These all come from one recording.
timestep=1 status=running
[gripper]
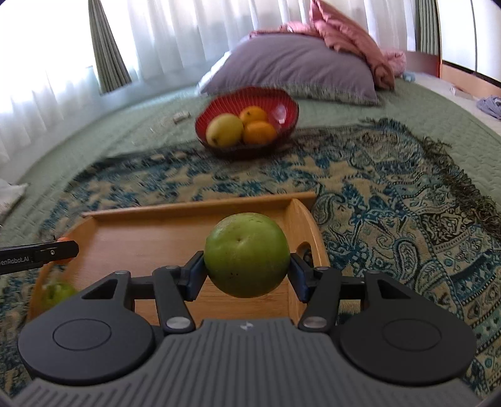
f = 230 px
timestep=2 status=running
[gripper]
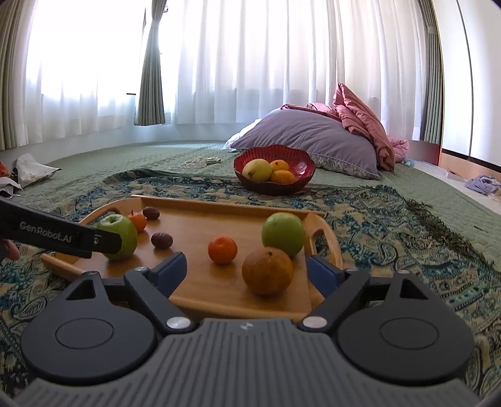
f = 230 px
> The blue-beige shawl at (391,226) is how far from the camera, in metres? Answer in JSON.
{"result_m": 0.385}
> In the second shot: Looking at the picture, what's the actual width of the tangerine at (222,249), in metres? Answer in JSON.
{"result_m": 0.036}
